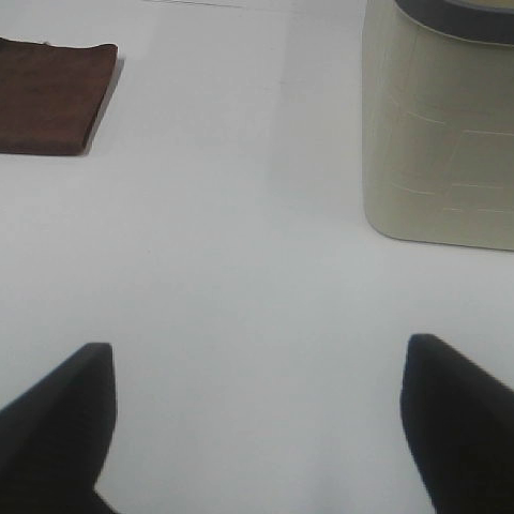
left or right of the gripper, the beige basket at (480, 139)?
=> right
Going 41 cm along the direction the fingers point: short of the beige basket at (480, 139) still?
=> no
